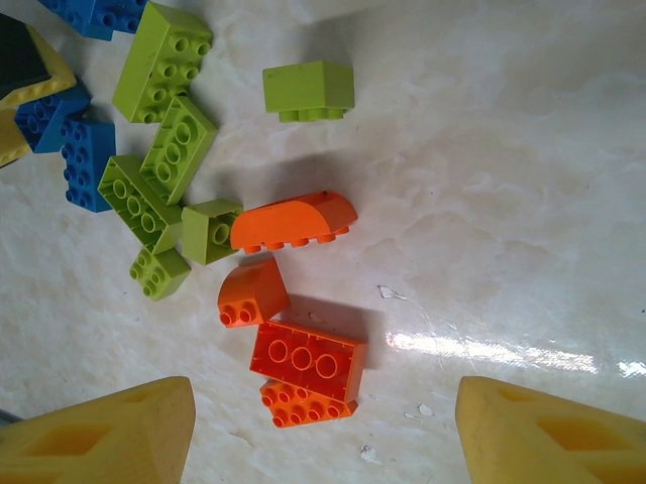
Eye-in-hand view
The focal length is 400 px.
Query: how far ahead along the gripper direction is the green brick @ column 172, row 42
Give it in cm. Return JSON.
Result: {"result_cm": 16.1}
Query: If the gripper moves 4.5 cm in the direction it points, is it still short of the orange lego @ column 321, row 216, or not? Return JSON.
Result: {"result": true}
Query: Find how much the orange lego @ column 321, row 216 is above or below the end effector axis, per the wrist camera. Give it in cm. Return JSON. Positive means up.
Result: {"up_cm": 0.4}
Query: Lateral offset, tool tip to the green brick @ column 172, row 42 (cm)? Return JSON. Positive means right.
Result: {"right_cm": -7.8}
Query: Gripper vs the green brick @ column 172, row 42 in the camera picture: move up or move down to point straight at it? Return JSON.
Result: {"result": "up"}
